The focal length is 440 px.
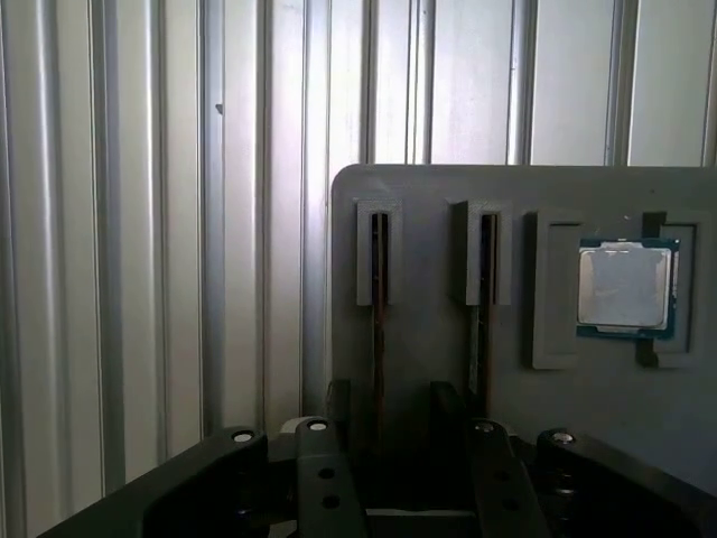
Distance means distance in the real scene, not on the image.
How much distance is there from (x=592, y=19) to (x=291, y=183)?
0.429 feet

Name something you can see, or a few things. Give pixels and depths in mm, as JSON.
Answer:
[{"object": "processor chip", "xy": [626, 287], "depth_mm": 160}, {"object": "grey tray", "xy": [431, 246], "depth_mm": 163}, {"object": "ram", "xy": [379, 280], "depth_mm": 145}]

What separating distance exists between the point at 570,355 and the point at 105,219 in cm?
18.2

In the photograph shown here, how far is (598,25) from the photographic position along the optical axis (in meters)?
0.168

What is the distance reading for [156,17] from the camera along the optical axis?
16.4 cm

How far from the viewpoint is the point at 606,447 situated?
0.333ft

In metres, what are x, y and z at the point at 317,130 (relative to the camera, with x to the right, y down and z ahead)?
(-0.016, -0.055, 0.169)

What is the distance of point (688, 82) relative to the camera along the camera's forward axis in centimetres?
17.0

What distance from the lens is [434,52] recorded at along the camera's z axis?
0.548 feet

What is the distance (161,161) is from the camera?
169 mm

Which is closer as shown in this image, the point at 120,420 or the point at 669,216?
the point at 669,216

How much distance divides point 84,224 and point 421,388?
14.4 centimetres

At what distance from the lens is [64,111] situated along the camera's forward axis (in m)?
0.166

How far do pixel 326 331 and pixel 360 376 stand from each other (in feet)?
0.071

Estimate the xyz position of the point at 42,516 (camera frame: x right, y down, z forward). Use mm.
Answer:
(-129, 99, 179)

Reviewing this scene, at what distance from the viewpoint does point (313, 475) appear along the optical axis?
88 millimetres
